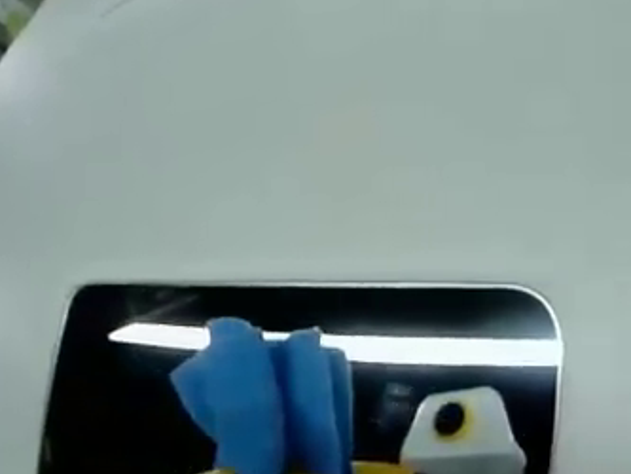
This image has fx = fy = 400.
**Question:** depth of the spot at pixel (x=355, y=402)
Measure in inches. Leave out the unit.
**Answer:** 5

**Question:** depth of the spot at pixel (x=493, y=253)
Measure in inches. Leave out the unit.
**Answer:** 5

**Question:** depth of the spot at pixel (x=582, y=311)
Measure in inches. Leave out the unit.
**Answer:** 5

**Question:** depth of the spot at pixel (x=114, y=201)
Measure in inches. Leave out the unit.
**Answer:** 9

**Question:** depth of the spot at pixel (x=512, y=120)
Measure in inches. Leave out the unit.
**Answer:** 6

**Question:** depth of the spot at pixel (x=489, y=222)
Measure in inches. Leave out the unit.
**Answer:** 6

